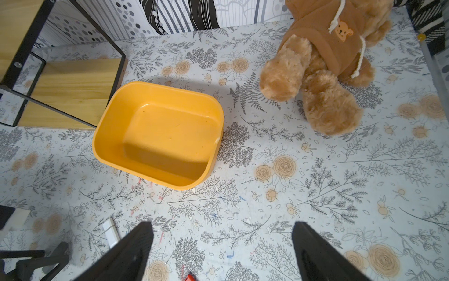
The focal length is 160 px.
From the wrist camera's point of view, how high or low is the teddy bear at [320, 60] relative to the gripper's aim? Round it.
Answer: up 8cm
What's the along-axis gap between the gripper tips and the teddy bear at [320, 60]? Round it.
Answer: about 23cm
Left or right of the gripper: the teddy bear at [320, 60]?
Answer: right
